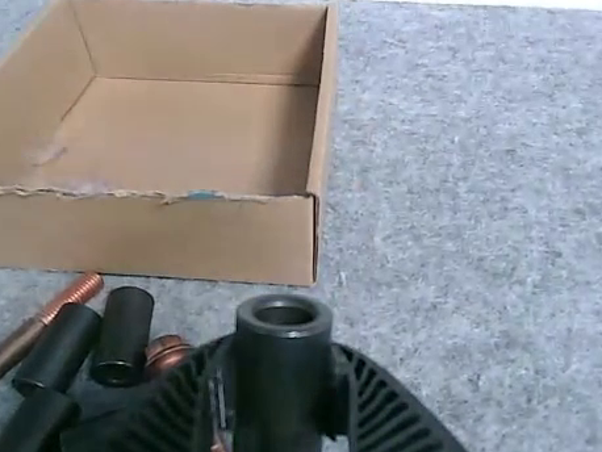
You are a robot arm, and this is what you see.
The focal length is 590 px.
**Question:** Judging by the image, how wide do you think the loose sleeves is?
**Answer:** about 0.017 meters

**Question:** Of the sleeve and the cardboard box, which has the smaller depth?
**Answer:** the sleeve

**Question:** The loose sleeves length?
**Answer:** about 0.037 meters

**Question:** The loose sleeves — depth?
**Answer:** about 0.213 meters

